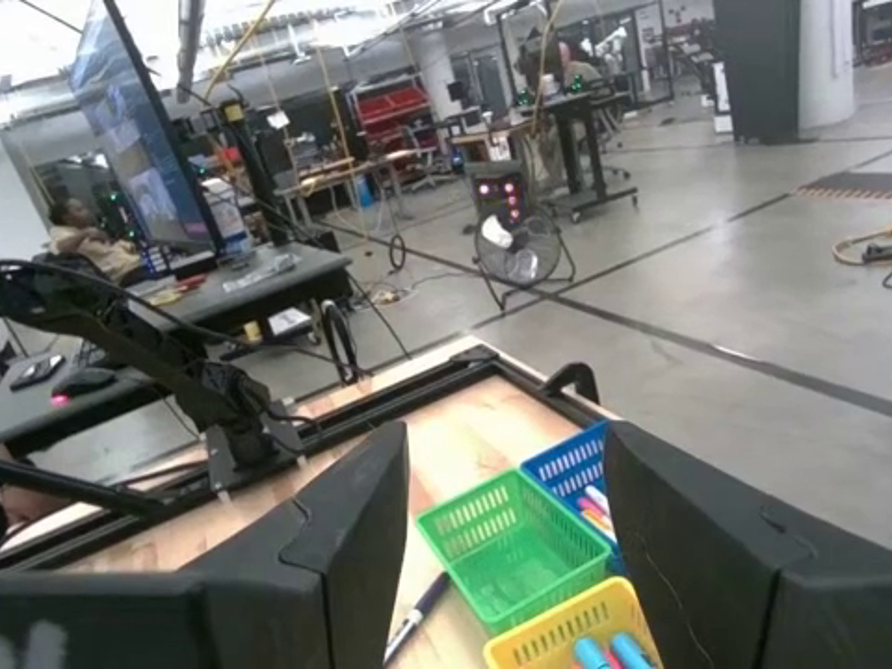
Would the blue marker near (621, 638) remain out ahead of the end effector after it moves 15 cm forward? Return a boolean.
true
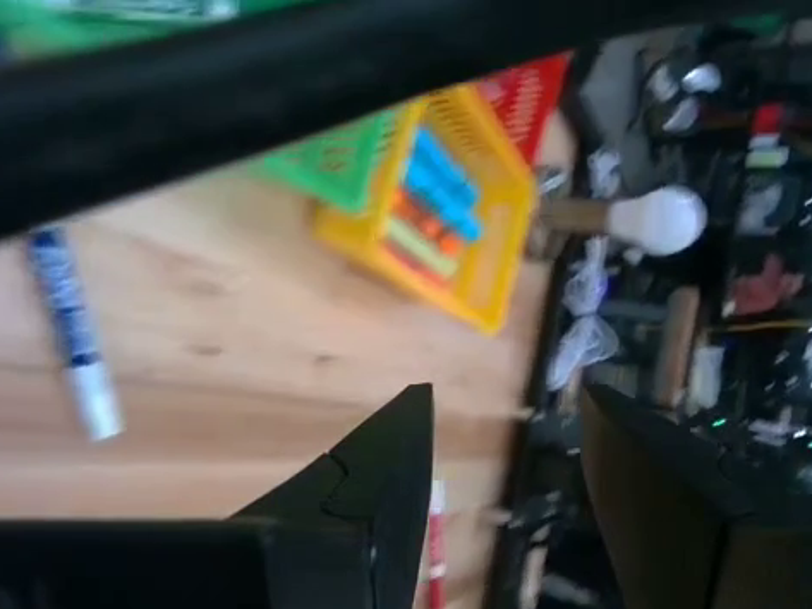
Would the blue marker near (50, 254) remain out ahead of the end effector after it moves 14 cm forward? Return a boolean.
false
